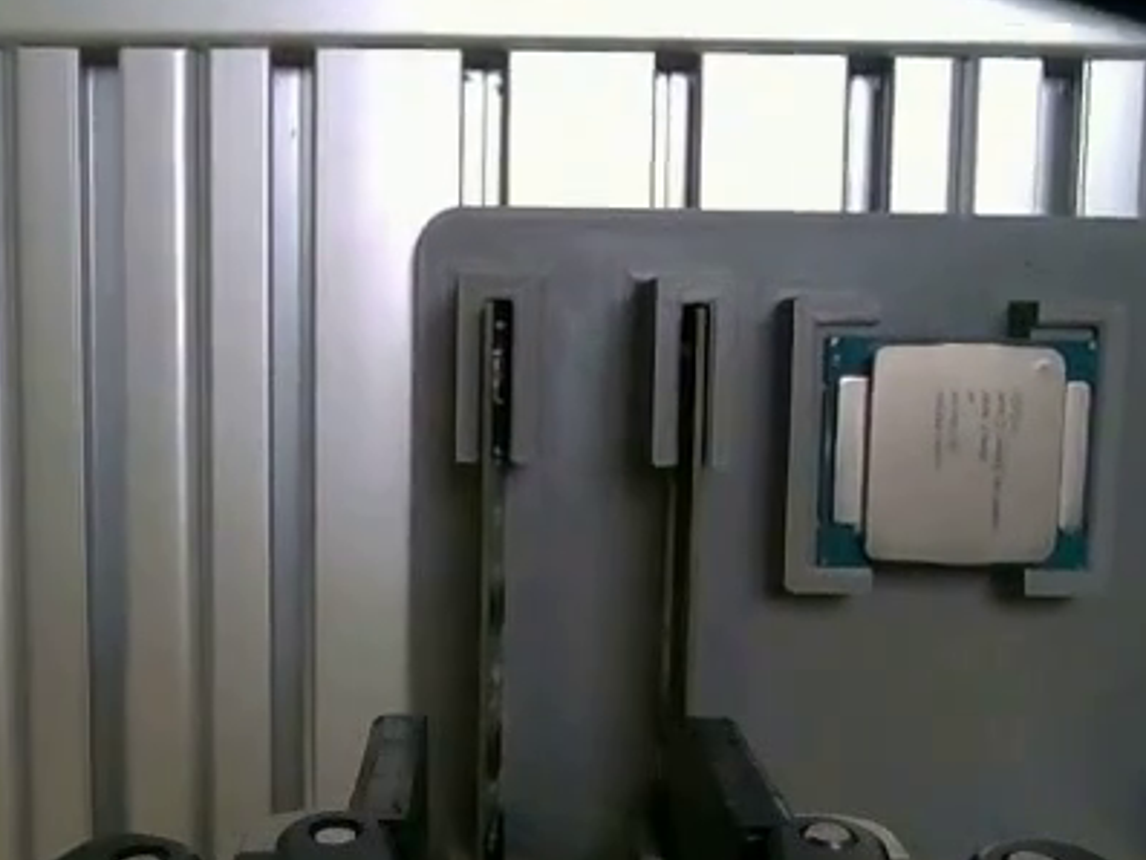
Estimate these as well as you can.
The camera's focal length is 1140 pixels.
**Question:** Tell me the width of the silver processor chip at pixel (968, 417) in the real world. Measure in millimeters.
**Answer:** 37 mm

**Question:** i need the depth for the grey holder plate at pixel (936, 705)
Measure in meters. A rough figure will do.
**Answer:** 0.24 m

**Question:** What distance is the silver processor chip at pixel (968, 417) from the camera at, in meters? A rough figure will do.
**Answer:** 0.22 m

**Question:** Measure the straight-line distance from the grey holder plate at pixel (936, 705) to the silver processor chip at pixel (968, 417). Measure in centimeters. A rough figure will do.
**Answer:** 6 cm

